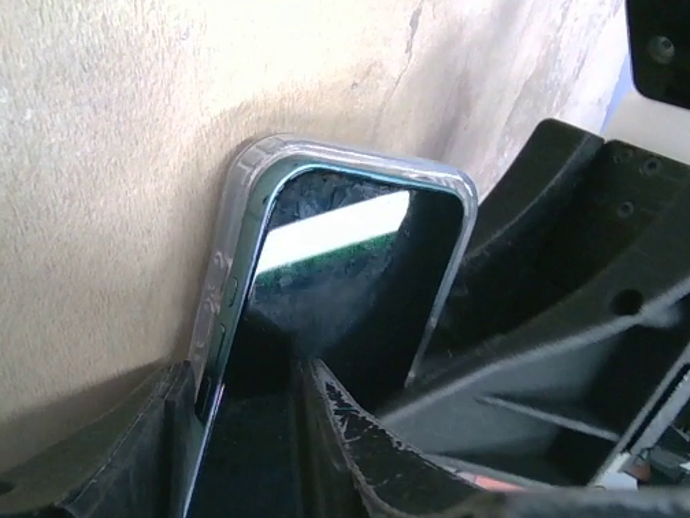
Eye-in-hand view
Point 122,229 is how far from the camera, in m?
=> 0.117 m
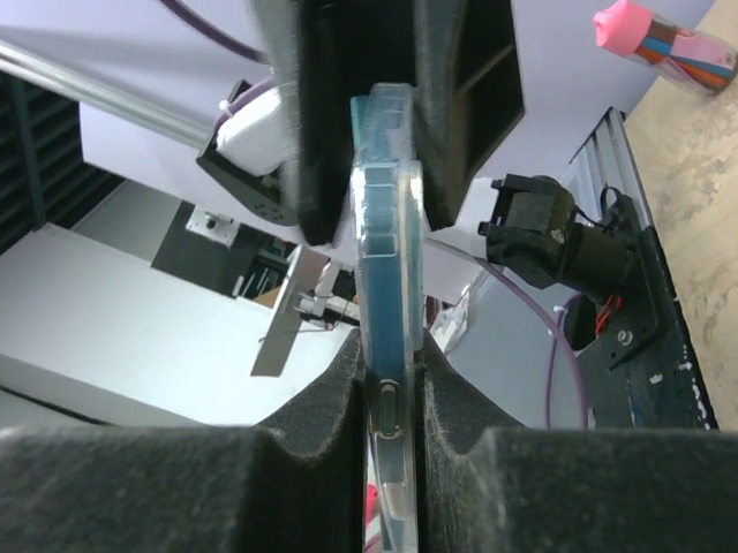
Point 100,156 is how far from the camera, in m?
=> 1.152 m
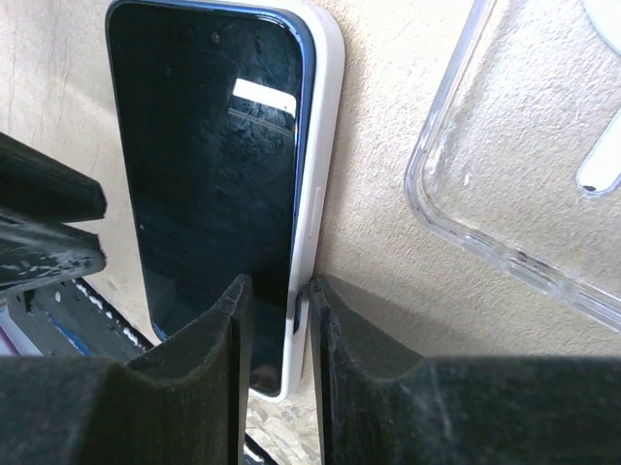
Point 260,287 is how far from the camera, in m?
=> 0.148 m
